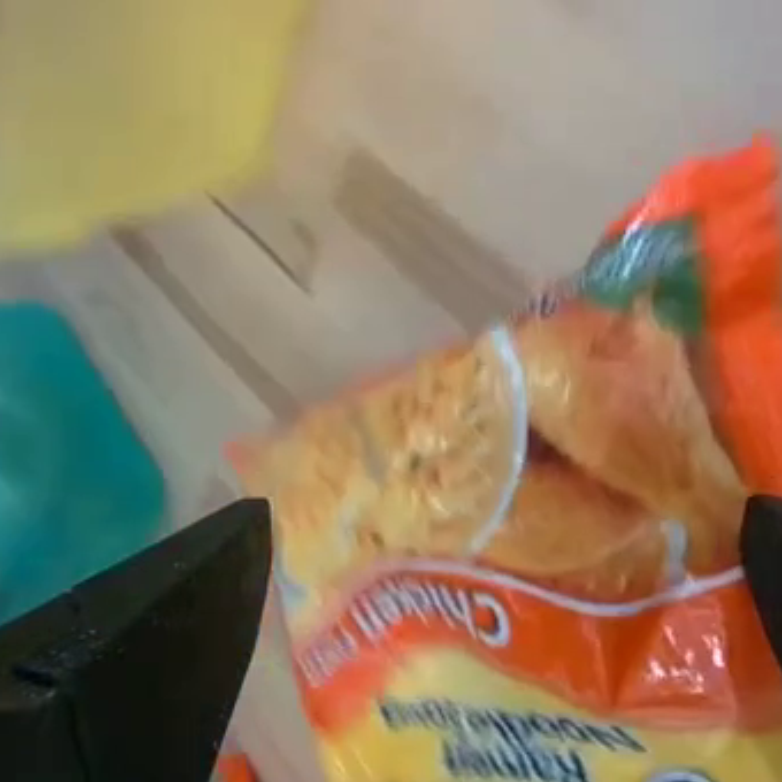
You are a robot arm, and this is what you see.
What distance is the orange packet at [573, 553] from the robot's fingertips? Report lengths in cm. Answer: From the end effector fingertips to the orange packet at [573, 553] it is 1.0 cm.
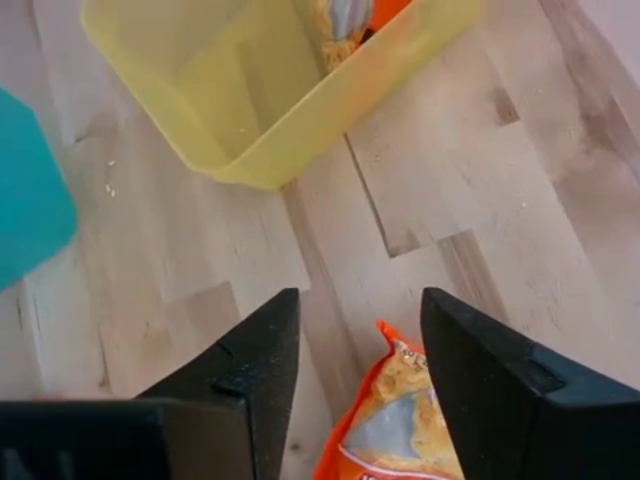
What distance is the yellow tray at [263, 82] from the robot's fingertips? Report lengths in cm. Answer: From the end effector fingertips to the yellow tray at [263, 82] it is 19.1 cm.
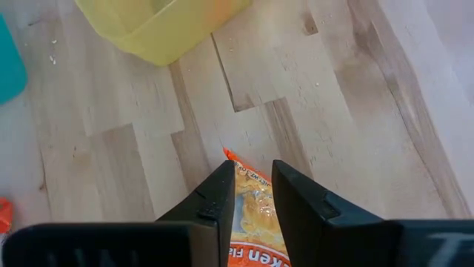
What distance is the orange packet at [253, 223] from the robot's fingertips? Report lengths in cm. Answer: From the end effector fingertips to the orange packet at [253, 223] it is 5.7 cm.
